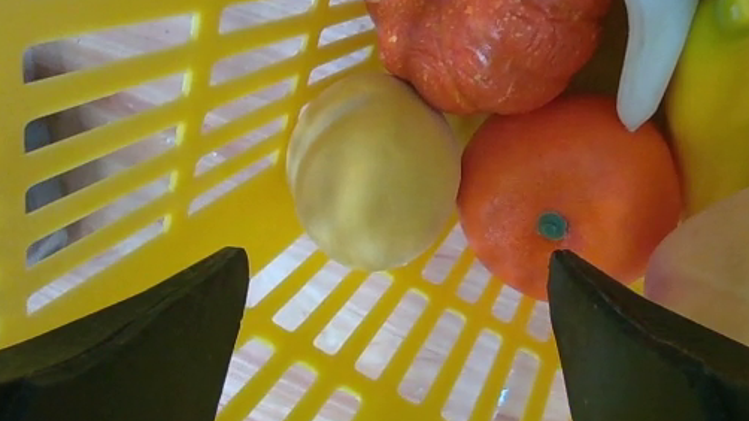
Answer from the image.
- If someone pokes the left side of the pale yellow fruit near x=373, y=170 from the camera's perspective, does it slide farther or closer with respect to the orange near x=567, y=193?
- closer
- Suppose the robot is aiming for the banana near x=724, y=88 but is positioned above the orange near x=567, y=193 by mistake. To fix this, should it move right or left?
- right
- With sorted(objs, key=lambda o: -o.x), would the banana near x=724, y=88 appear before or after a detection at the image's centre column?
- before
